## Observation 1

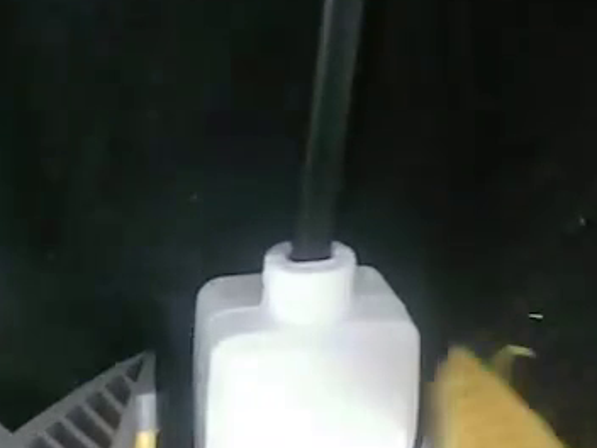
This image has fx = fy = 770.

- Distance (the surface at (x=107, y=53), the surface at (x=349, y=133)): 3 centimeters
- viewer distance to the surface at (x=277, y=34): 10 centimeters
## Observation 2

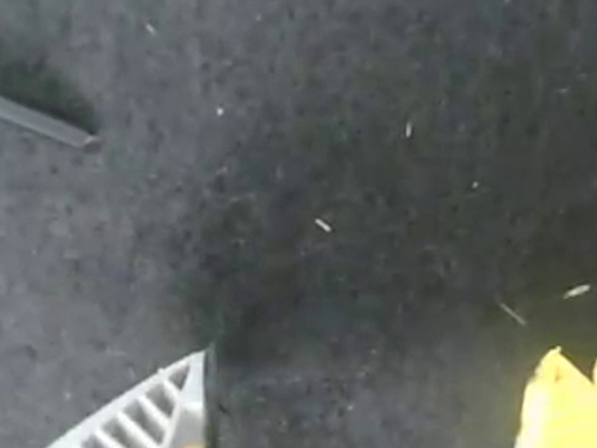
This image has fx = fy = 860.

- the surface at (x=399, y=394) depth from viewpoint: 13 centimeters
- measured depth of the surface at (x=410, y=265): 12 centimeters
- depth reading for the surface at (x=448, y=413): 13 centimeters
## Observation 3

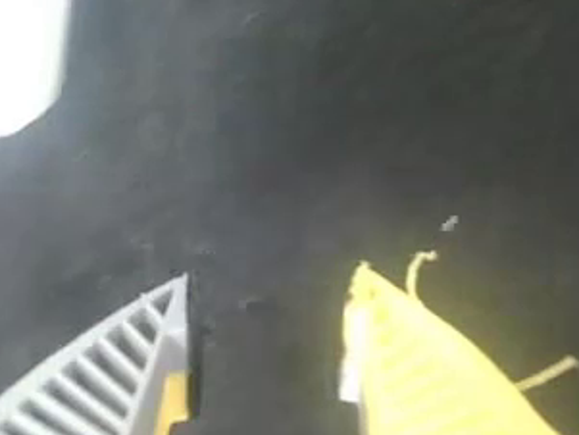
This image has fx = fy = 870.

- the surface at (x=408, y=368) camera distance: 11 centimeters
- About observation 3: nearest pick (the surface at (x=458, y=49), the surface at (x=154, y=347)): the surface at (x=154, y=347)
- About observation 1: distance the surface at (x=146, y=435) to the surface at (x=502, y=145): 7 centimeters
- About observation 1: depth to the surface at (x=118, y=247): 11 centimeters
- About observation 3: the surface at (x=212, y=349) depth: 16 centimeters
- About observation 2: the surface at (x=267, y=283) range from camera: 12 centimeters
